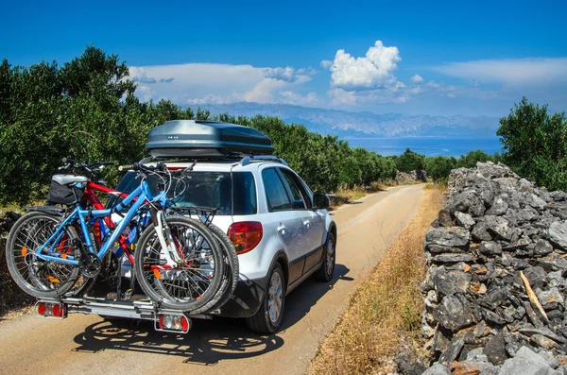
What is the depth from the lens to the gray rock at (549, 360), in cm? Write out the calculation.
Edges: (541, 350), (557, 366)
Real size across the line of sight ≈ 17.7 cm
Size in the image = √((557 - 541)² + (366 - 350)²) = 23 px
Focal length ≈ 490 px
Depth = focal length × real size / size in the image = 490 × 17.7 / 23 = 377.1 cm
